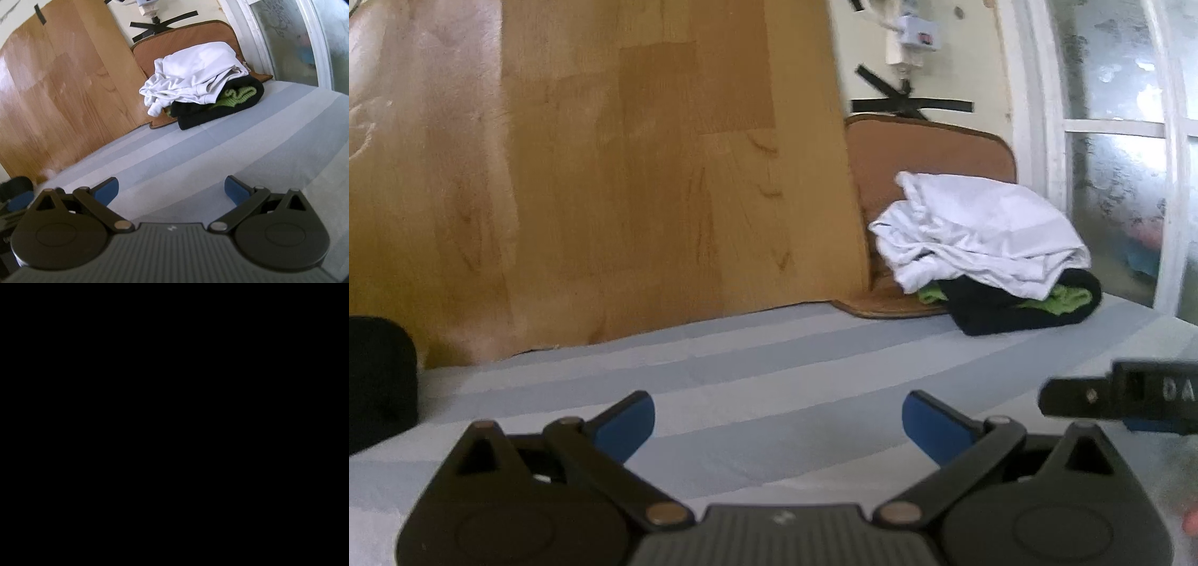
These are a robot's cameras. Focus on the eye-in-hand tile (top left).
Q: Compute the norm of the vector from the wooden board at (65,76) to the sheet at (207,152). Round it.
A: Just about 47 cm.
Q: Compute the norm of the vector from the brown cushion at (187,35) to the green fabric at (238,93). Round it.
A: Just about 30 cm.
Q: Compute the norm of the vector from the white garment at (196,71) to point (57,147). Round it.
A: Just about 50 cm.
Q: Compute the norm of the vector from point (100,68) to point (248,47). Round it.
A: Just about 49 cm.
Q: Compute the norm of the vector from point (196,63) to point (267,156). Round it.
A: Just about 25 cm.
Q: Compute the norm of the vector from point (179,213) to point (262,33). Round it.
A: Just about 58 cm.
